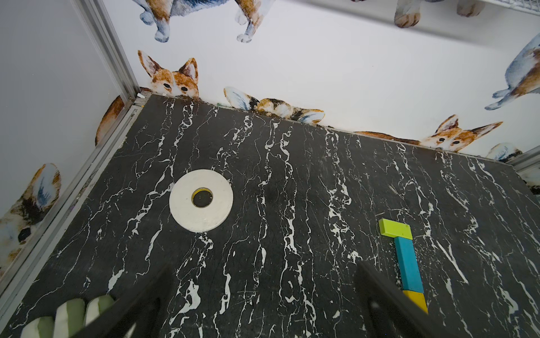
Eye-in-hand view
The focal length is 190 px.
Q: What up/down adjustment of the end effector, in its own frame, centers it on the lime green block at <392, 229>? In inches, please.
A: Shift 8 in down.
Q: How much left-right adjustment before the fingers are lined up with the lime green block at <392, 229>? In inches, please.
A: Estimate: 11 in right.
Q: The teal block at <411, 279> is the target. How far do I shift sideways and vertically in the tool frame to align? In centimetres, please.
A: Shift 27 cm right and 24 cm down.
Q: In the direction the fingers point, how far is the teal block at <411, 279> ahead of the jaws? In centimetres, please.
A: About 15 cm, forward only.
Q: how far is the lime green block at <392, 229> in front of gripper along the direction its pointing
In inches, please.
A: About 9 in, forward only.
